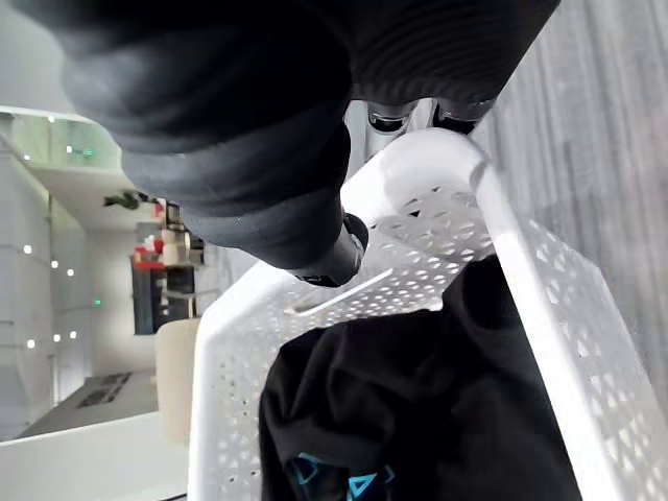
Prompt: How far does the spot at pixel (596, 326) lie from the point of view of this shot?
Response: 11.3cm

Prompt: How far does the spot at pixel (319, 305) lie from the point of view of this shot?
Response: 22.9cm

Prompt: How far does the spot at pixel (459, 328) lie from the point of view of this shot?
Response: 15.8cm

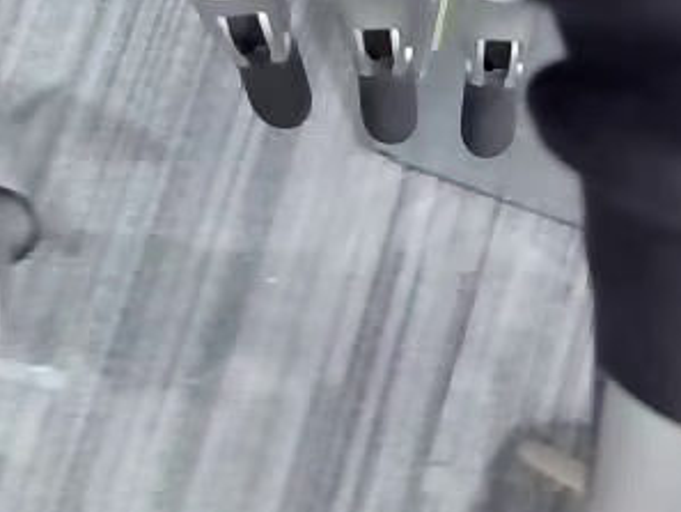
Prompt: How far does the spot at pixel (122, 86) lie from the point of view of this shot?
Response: 59.7cm

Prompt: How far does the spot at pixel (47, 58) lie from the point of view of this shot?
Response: 58.5cm

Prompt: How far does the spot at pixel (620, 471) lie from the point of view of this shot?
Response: 6.4cm

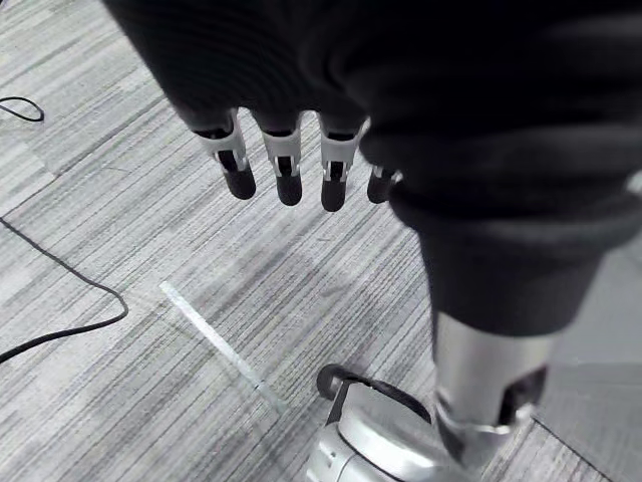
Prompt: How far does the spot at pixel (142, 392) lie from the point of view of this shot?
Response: 51.2cm

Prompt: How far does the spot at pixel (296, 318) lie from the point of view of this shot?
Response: 55.3cm

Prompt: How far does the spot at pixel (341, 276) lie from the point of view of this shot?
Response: 57.8cm

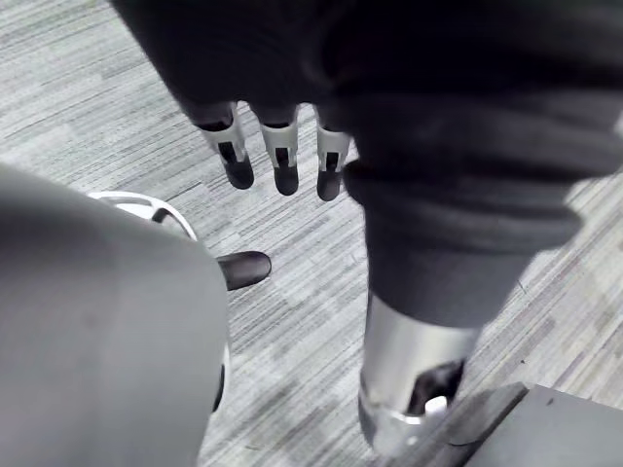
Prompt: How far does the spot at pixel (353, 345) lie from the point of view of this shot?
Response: 59.0cm

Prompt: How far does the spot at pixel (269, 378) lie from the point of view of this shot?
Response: 54.8cm

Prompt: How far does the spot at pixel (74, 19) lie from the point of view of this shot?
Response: 55.7cm

